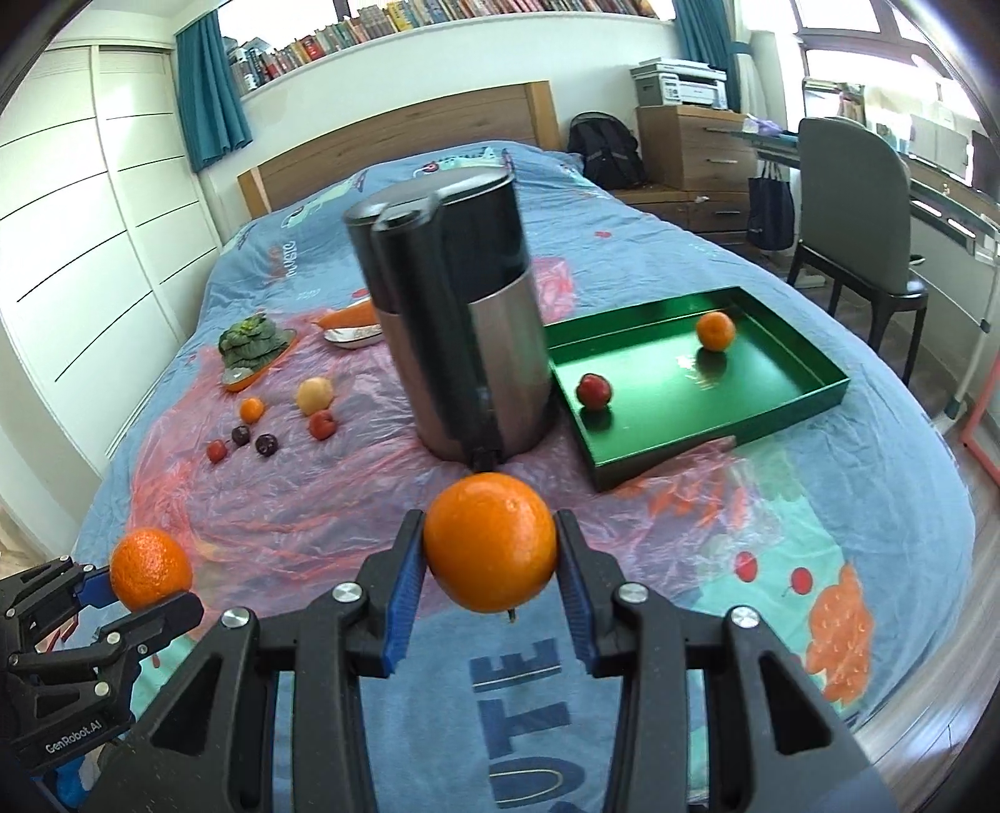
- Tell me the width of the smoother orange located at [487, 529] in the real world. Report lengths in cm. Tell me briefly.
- Something like 3.7cm.
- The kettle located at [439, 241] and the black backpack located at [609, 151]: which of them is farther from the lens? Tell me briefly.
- The black backpack, by depth.
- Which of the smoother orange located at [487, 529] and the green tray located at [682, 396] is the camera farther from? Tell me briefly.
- the green tray
